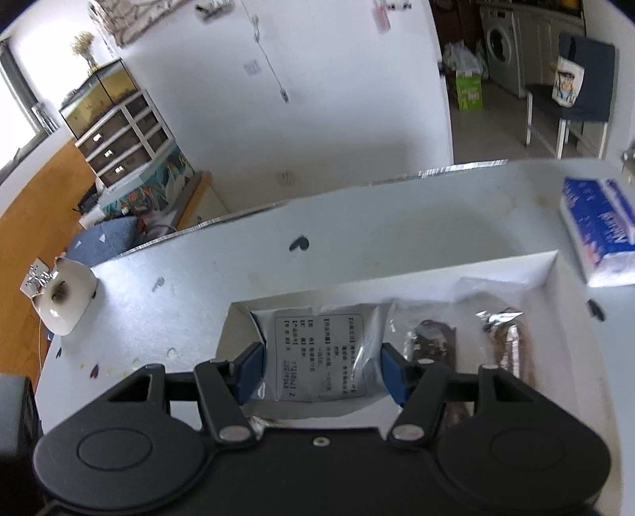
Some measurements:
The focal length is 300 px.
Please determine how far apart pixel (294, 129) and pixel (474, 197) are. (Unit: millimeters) 968
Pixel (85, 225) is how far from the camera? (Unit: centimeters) 106.0
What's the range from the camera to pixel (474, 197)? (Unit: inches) 12.9
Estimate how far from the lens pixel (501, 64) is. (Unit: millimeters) 1747
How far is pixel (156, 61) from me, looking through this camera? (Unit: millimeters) 798
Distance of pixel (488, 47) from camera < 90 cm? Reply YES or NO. NO
